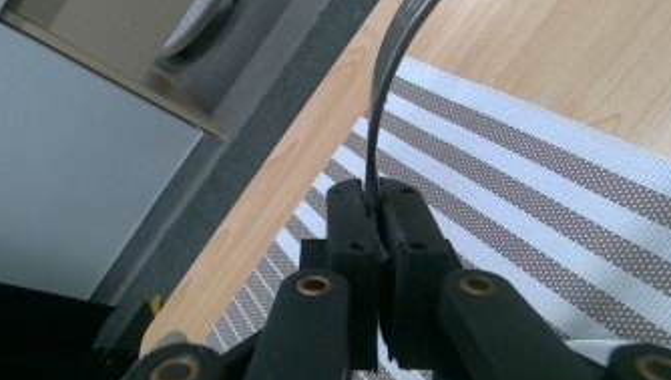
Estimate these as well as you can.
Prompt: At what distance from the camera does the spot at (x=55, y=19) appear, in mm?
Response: About 1050 millimeters from the camera.

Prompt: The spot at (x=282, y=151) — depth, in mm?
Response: It's 324 millimeters away.

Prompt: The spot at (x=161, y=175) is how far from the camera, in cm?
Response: Roughly 140.1 centimeters.

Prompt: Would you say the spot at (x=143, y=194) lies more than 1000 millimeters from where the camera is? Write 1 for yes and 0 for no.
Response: 1

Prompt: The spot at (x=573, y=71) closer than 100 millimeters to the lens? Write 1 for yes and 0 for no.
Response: 0

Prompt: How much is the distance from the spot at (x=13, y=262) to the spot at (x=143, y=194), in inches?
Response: roughly 16.1 inches

